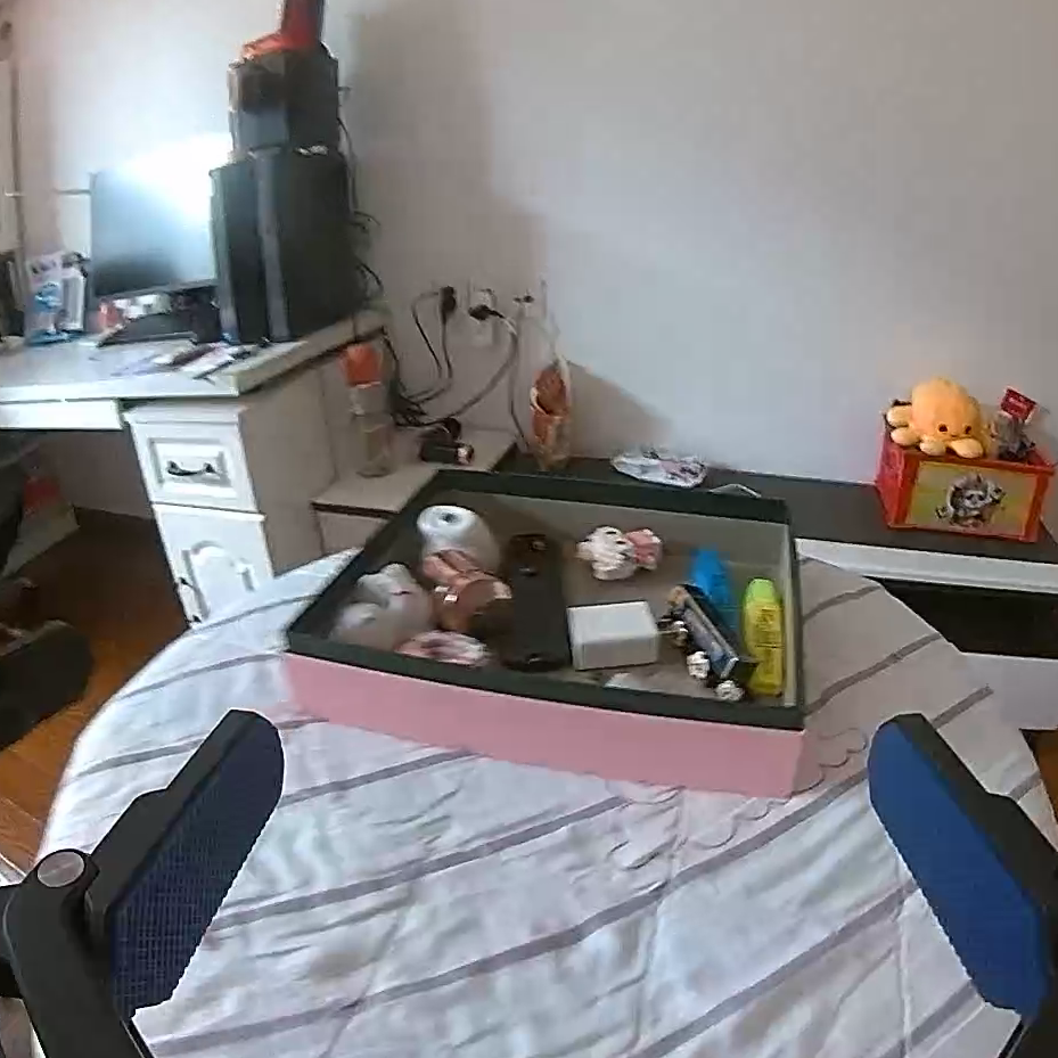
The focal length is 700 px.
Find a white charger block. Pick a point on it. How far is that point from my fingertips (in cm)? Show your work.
Where the fingertips would meet: pixel (576, 714), depth ≈ 12.9 cm
White charger block: pixel (609, 633), depth ≈ 39.8 cm
Ahead = object depth - fingertip depth = 39.8 - 12.9 = 26.9 cm
Right of the fingertips ≈ 2.1 cm
Down from the fingertips ≈ 2.8 cm
Straight-line distance = √(ahead² + right² + down²) = √(26.9² + 2.1² + 2.8²) = 27.1 cm
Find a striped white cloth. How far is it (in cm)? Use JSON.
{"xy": [540, 972], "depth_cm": 23.5}
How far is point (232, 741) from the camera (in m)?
0.093
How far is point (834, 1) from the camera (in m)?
0.970
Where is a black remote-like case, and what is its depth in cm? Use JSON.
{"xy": [531, 613], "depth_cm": 43.6}
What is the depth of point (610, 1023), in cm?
21.2
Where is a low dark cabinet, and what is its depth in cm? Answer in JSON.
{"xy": [817, 509], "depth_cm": 125.4}
